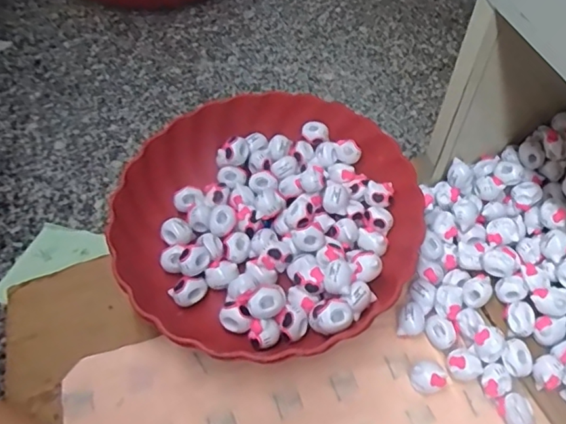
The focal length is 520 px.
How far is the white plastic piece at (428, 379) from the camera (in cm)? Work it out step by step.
Endpoints: (409, 377), (447, 377)
True size ≈ 2.8 cm
Size in the image = 447 − 409 = 38 px
Distance from the camera = focal length × true size ÷ size in the image = 520 × 2.8 ÷ 38 = 38.3 cm
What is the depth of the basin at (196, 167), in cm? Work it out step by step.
Endpoints: (104, 231), (423, 229)
True size ≈ 26.9 cm
Size in the image = √((423 − 104)² + (231 − 229)²) = 319 px
Distance from the camera = focal length × true size ÷ size in the image = 520 × 26.9 ÷ 319 = 43.8 cm
